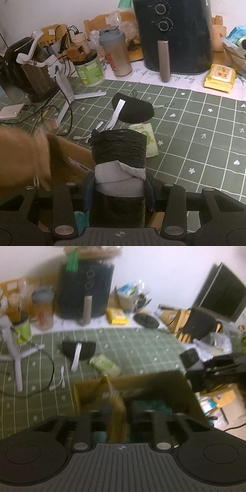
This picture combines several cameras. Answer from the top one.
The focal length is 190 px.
* **viewer distance to the cardboard box near (x=72, y=156):** 31.4 cm
* **the cardboard box near (x=72, y=156) to the tan drawstring pouch near (x=7, y=158) straight line:** 11.9 cm
* **depth reading for the tan drawstring pouch near (x=7, y=158):** 21.8 cm
